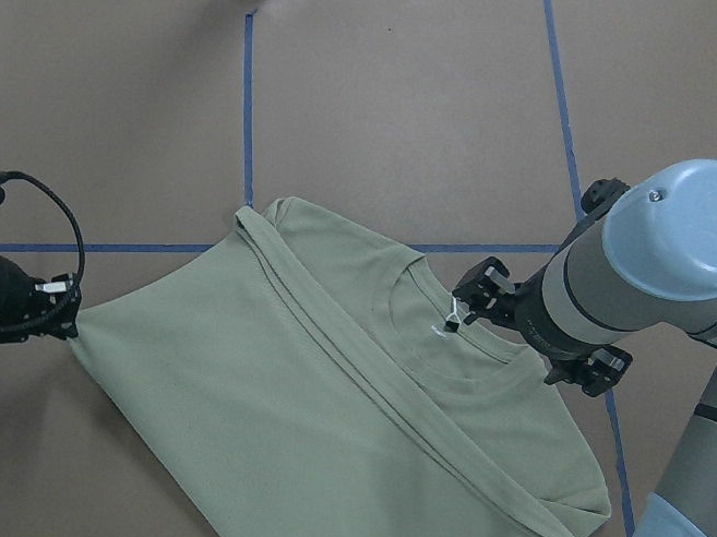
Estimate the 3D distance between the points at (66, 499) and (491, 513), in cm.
44.1
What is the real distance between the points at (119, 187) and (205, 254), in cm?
14.7
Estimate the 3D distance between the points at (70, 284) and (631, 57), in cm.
78.9
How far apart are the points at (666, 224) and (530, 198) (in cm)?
55.1
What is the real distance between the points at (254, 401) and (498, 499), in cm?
27.3
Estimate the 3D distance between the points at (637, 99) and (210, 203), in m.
0.567
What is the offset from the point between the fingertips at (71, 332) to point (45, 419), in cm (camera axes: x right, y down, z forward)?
-3.3, 9.4, 1.8
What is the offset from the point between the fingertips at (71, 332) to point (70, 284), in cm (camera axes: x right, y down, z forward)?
2.3, -4.4, -9.5
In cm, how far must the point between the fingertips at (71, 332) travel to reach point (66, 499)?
17.4
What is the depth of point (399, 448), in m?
0.814
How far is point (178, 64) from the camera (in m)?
0.989
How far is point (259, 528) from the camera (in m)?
0.780
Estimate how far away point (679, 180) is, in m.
0.408
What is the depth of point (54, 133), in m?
0.951
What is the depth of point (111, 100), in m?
0.976
